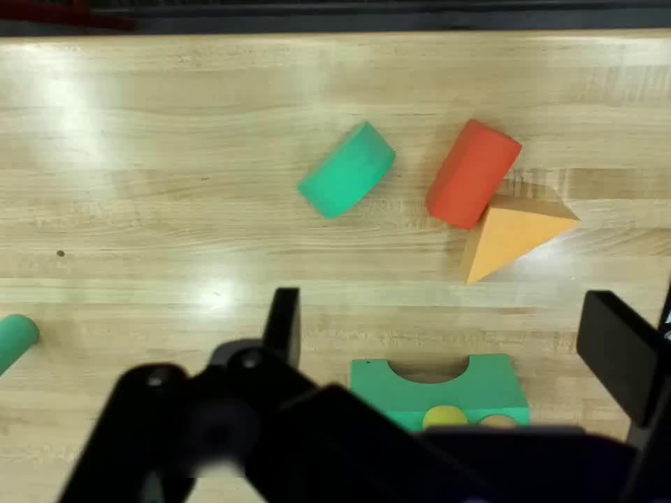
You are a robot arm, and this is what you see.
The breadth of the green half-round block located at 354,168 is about 4 centimeters.
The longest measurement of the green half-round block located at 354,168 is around 8 centimeters.
